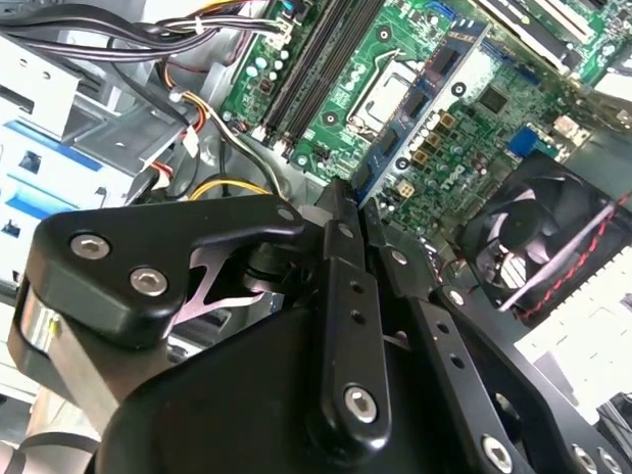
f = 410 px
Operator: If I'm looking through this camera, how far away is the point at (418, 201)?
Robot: 37.3 cm.
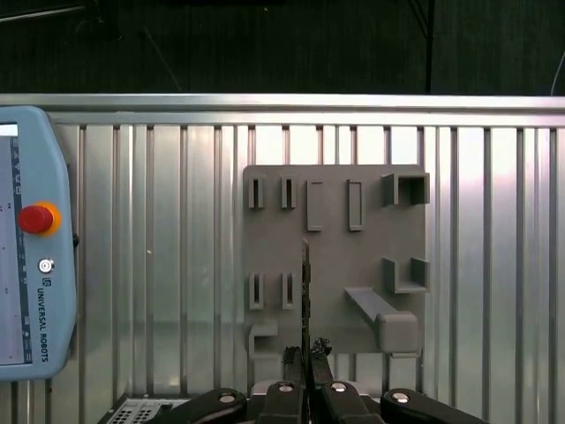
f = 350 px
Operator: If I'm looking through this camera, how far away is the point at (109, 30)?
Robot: 120.3 cm.
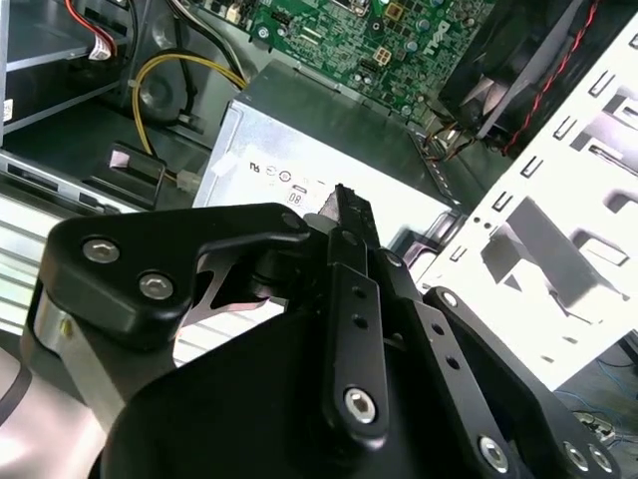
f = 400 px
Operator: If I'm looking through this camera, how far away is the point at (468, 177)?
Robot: 26.3 cm.
